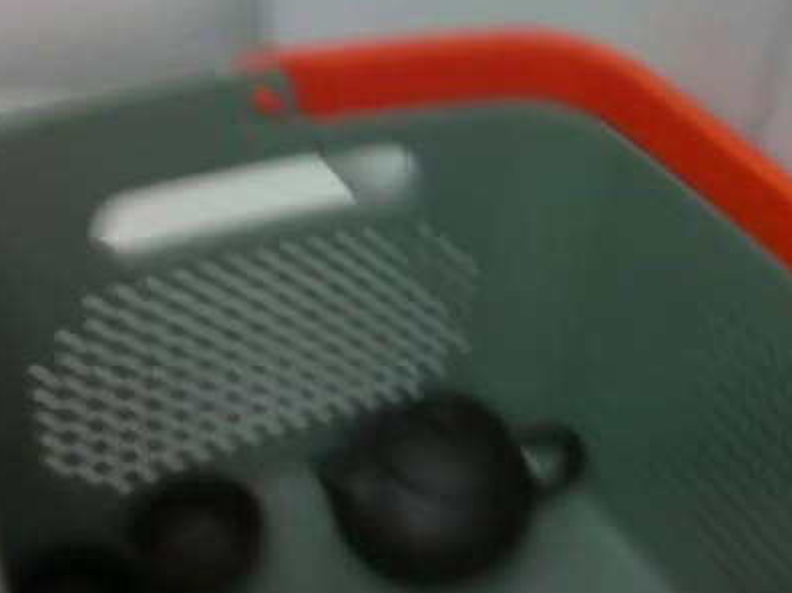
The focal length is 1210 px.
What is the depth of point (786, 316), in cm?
39.7
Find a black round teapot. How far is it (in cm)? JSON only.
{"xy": [437, 487], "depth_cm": 45.3}
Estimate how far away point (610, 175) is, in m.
0.449
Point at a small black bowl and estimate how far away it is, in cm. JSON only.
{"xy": [200, 525], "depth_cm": 45.9}
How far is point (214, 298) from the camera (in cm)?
43.4
